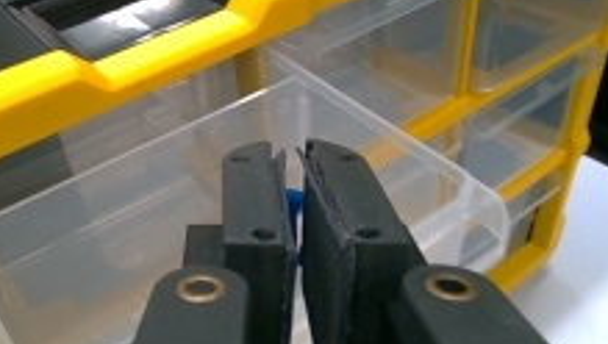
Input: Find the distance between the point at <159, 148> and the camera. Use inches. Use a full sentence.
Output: From the viewpoint of this photo, the point at <159, 148> is 6.7 inches away.
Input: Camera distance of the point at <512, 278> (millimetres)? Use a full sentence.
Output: The depth of the point at <512, 278> is 470 millimetres.
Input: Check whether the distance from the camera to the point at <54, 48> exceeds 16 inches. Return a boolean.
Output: false
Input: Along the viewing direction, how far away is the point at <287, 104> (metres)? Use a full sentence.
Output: The range from the camera to the point at <287, 104> is 0.194 metres.
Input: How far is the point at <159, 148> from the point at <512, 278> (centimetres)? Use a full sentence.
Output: Going straight from the point at <159, 148> to the point at <512, 278> covers 36.8 centimetres.
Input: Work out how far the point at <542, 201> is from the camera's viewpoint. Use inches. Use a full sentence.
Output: Measured from the camera, the point at <542, 201> is 17.2 inches away.
